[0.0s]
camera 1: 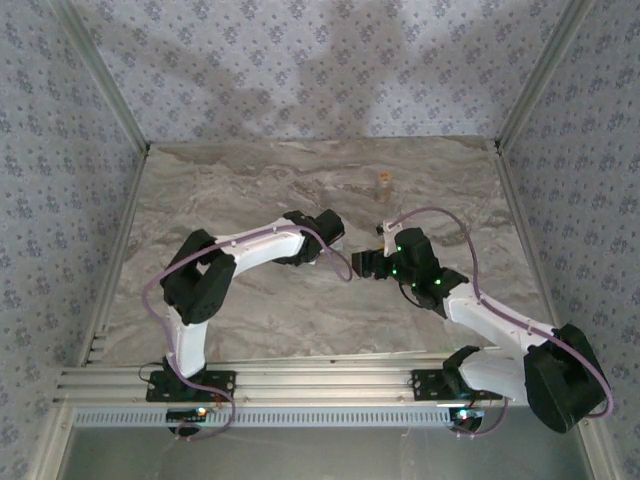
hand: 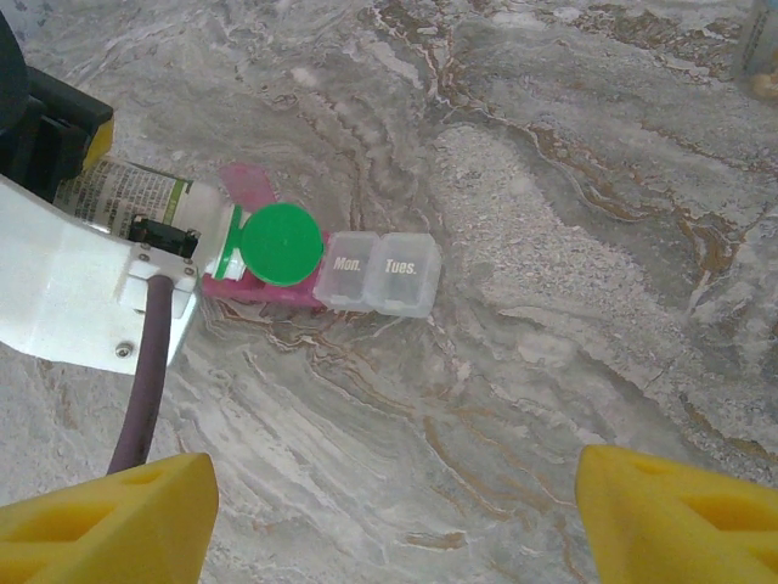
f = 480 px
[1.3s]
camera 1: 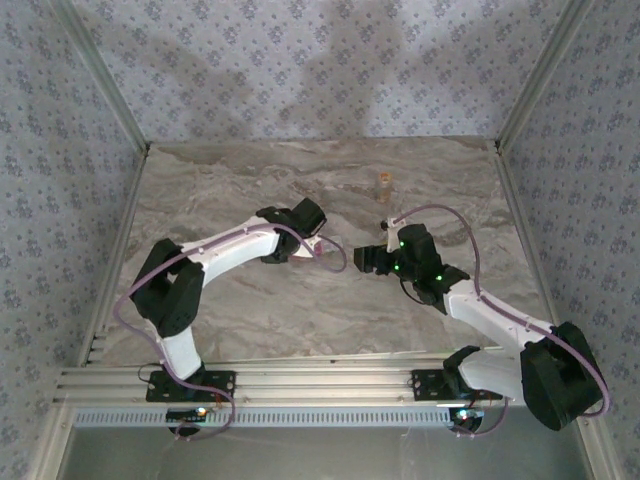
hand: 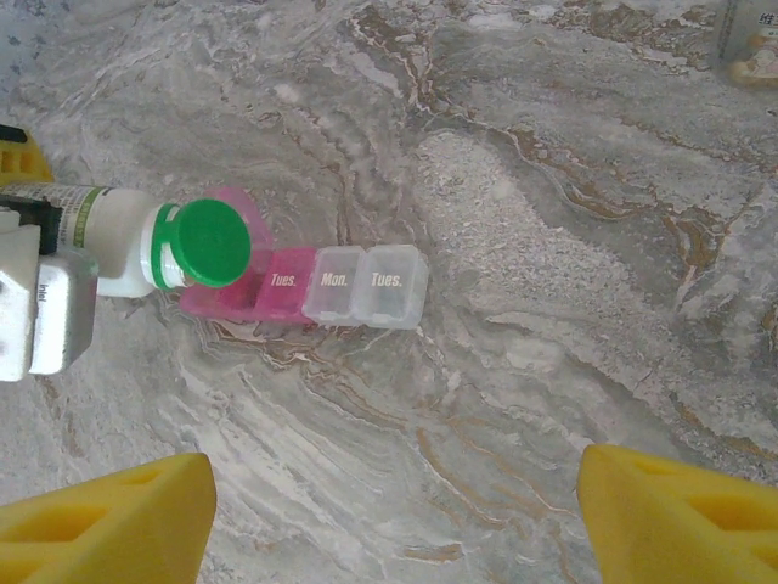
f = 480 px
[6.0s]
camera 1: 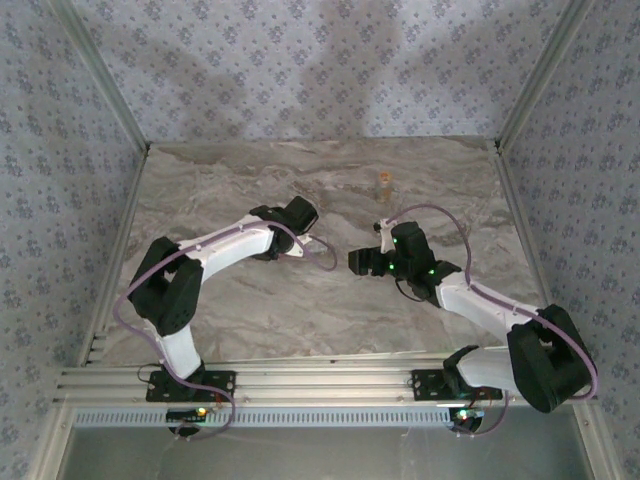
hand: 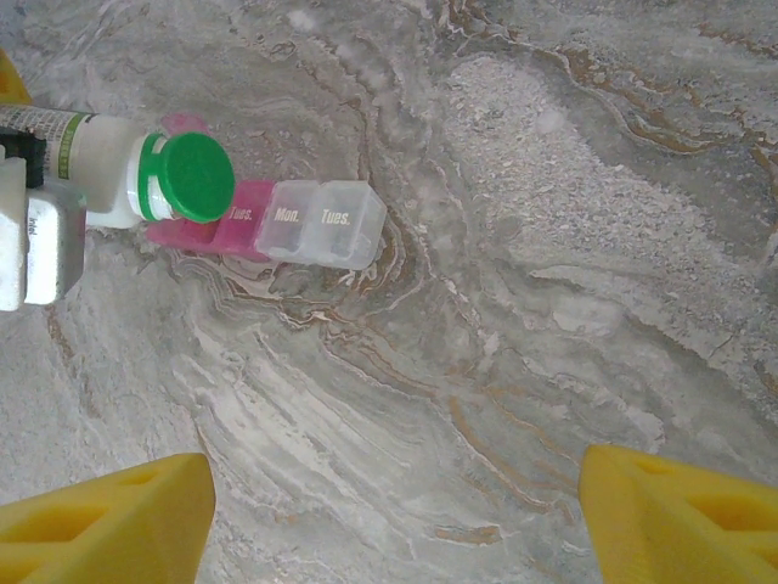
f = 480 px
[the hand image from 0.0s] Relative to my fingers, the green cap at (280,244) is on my left.
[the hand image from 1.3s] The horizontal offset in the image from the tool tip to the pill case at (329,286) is 31mm to the left.
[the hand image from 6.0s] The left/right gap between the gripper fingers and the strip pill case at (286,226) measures 51mm to the left.
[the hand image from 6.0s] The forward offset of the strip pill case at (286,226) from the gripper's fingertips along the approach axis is 151mm.
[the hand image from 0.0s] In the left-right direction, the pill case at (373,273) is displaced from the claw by 9mm to the left.
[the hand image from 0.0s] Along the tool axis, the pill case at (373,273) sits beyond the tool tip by 144mm.
